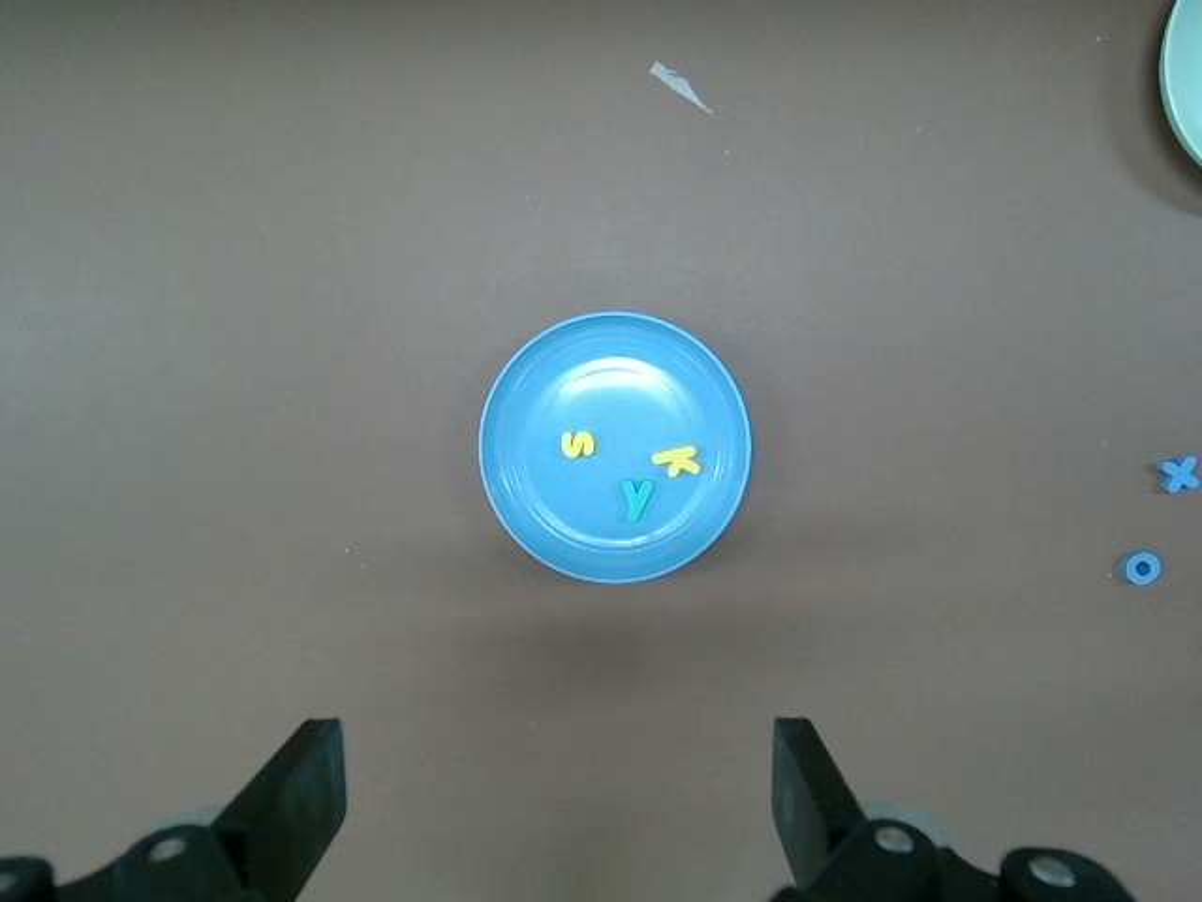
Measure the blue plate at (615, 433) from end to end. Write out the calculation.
Physical size ~ 19.6 cm
Edge pixels: (479, 447), (750, 447)
Size in pixels = 750 - 479 = 271 px
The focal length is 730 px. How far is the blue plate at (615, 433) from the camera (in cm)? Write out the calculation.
Distance = focal length * physical size / size in pixels = 730 * 19.6 / 271 = 52.8 cm
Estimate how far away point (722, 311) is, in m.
0.540
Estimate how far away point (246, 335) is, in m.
0.555
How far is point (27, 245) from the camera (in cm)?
55.5
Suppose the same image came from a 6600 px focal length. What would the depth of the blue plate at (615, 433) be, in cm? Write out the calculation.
Distance = focal length * physical size / size in pixels = 6600 * 19.6 / 271 = 477.3 cm
